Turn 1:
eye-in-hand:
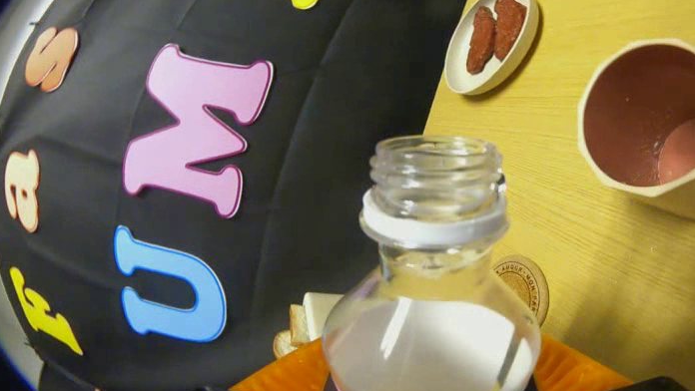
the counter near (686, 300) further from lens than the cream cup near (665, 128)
nope
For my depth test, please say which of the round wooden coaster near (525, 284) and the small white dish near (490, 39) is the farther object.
the small white dish
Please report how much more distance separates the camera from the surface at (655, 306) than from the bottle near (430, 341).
~0.057 m
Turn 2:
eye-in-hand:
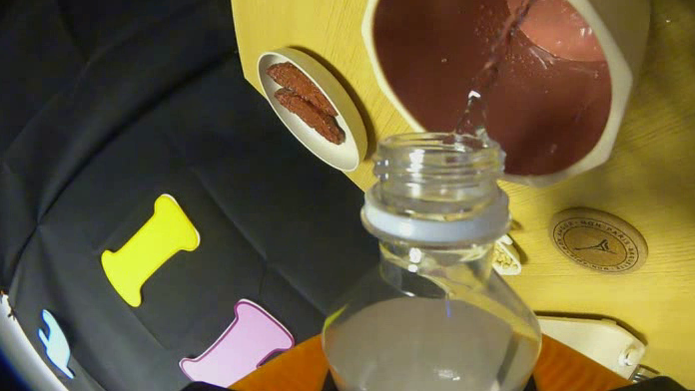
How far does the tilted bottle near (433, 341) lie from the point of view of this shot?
~0.075 m
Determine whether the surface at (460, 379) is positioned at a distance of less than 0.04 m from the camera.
nope
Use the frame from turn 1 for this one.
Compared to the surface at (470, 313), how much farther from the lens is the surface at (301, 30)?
~0.549 m
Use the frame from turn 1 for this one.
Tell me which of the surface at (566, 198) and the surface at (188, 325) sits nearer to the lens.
the surface at (566, 198)
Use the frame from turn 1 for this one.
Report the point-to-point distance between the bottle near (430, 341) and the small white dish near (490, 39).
~0.471 m
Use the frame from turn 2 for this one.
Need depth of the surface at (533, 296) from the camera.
~0.420 m
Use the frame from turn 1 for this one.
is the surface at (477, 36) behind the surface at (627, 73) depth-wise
yep
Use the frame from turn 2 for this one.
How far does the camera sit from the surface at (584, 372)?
~0.071 m
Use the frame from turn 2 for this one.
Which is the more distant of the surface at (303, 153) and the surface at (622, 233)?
the surface at (303, 153)
